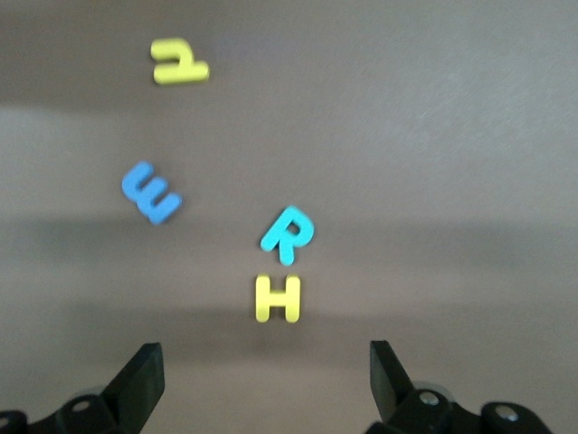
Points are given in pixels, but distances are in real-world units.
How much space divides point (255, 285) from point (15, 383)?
19.1 cm

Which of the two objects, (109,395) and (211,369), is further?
(211,369)

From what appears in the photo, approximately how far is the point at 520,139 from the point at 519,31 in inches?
2.72

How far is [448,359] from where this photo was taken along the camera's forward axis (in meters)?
0.254

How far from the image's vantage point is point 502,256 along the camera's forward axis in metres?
0.244

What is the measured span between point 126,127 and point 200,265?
0.105m

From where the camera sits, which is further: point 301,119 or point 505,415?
point 301,119

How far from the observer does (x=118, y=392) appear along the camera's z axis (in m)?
0.113

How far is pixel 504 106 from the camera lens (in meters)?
0.232

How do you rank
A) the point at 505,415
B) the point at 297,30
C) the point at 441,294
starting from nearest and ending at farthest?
the point at 505,415 < the point at 297,30 < the point at 441,294

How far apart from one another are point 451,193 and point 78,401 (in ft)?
0.757

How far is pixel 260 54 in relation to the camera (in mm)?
228

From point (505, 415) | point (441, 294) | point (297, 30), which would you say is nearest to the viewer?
point (505, 415)

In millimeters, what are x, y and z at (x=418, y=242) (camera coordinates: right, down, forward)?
(89, 18, 243)

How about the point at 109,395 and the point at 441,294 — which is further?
the point at 441,294

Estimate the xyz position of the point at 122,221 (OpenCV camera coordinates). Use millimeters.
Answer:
(-114, 3, 241)

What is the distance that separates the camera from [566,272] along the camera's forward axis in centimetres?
24.6

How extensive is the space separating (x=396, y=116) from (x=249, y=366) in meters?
0.202

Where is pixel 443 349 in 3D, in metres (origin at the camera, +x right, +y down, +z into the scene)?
(0.112, 0.096, 0.253)

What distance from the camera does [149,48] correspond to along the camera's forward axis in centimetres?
22.7

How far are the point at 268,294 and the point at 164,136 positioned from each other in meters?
0.126

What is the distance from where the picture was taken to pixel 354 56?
0.228 m

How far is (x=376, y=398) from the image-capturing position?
0.137 meters
